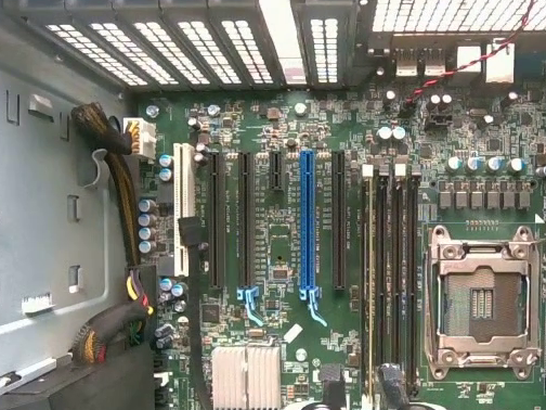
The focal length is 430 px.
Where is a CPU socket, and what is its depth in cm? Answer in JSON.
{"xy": [481, 286], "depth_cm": 28.3}
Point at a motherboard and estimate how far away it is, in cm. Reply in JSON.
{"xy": [459, 300], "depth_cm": 28.3}
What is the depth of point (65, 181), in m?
0.224
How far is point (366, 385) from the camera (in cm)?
28.0
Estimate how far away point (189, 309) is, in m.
0.279
